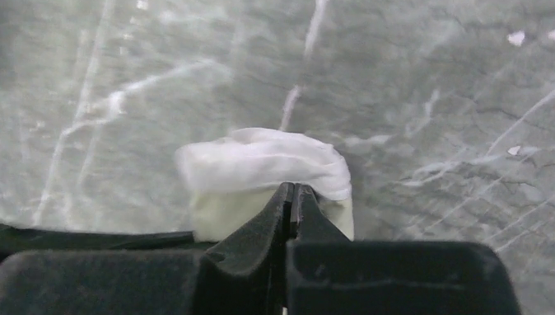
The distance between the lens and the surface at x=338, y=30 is 13.4 centimetres.
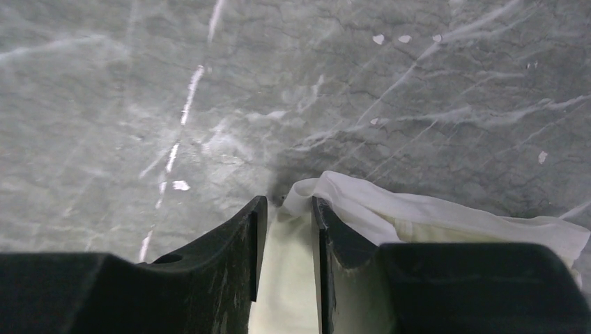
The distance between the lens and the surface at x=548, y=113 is 13.2 centimetres.
